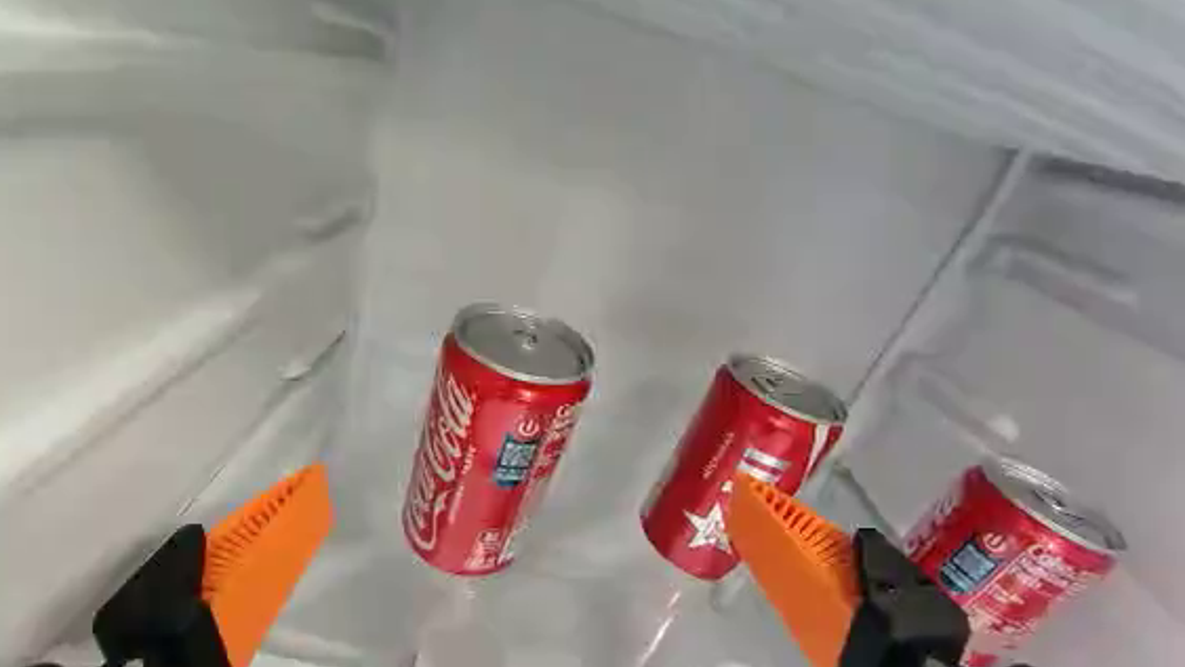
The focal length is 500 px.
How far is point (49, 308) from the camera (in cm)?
11.5
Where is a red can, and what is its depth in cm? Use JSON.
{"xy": [516, 369], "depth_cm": 16.9}
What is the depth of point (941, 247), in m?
0.313
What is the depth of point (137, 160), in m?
0.128
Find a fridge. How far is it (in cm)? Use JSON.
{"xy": [207, 116], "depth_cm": 14.9}
